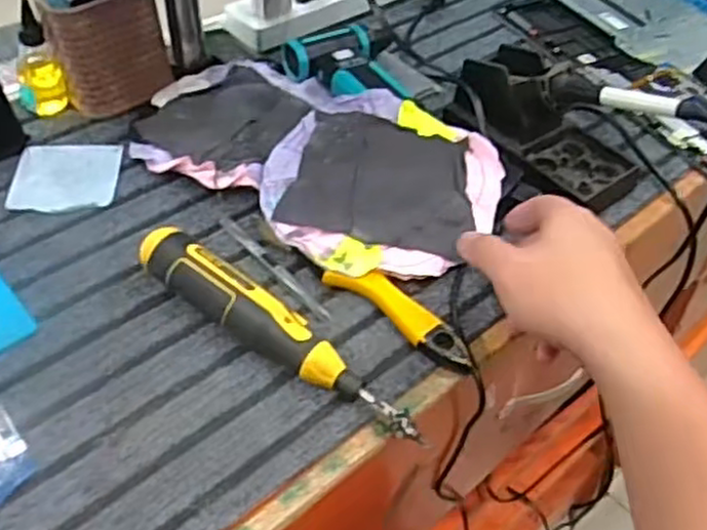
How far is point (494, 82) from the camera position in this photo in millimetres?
621

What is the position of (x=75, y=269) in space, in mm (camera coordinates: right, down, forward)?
(-196, 2, 558)

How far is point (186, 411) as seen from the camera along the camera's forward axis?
0.477 metres

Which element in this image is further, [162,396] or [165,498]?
[162,396]

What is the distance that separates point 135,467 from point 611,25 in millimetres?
676

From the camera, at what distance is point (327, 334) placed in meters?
0.514

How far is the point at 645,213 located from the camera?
61.7 centimetres

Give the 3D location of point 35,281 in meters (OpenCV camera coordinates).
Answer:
(-0.220, 0.010, 0.549)

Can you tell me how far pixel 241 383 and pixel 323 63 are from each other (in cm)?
31.7

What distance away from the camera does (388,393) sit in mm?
487

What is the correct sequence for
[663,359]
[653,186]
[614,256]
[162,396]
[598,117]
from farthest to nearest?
[598,117]
[653,186]
[162,396]
[614,256]
[663,359]

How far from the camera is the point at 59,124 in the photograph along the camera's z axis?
2.216ft

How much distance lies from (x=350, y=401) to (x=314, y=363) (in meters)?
0.033

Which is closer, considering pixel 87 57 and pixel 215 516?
pixel 215 516

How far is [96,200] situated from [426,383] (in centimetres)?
29.7

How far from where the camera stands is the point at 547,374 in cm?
61.2

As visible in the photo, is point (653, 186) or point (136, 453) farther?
point (653, 186)

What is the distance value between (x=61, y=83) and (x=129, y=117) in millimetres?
66

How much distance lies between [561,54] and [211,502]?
22.38 inches

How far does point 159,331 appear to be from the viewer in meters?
0.519

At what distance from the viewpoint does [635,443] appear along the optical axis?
0.387 metres

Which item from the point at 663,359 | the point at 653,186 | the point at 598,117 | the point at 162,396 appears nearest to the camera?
the point at 663,359

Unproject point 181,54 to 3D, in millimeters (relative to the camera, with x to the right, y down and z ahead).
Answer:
(-160, -196, 710)
